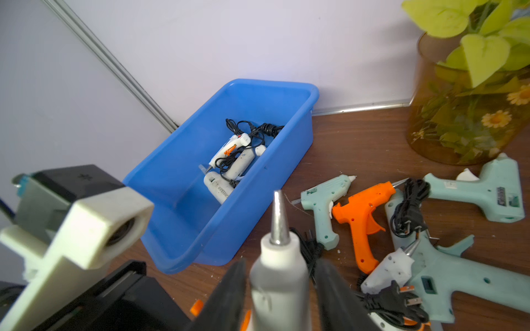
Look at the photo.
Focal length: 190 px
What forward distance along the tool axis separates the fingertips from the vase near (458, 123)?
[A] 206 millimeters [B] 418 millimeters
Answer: [A]
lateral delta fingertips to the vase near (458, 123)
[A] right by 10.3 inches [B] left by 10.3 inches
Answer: [A]
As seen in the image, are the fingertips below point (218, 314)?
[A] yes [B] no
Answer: [B]
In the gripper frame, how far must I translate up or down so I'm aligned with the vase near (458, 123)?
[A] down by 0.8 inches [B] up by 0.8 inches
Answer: [B]
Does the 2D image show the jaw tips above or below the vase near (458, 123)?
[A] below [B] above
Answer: [A]
